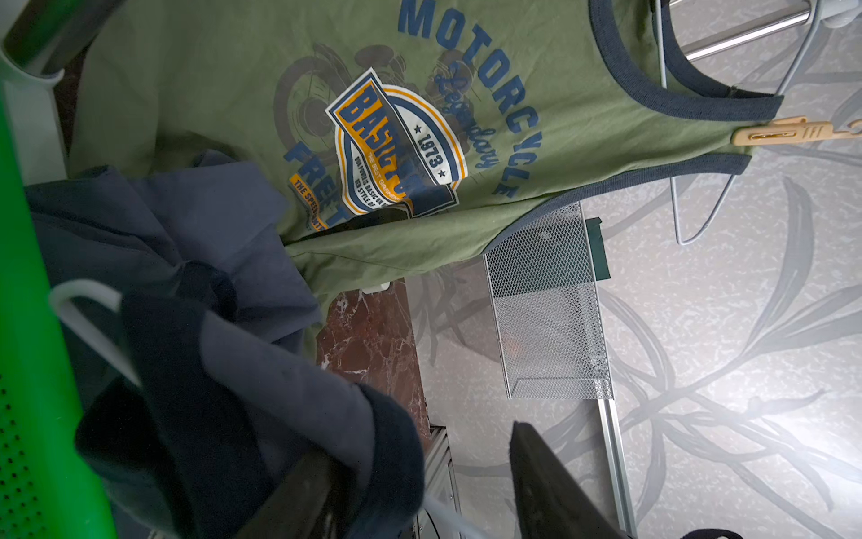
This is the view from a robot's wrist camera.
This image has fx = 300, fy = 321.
(1) The yellow-orange clothespin, left of the hand or right of it? Return JSON.
Solution: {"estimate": "right"}
(2) wrist view, how much up or down to line the jaws with the yellow-orange clothespin? [m] Return JSON. Use signs: + is up.
Solution: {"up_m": 0.067}
(3) How far ahead of the fingertips, along the approach axis, is the yellow-orange clothespin? [m] Return JSON.
Solution: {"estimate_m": 0.212}
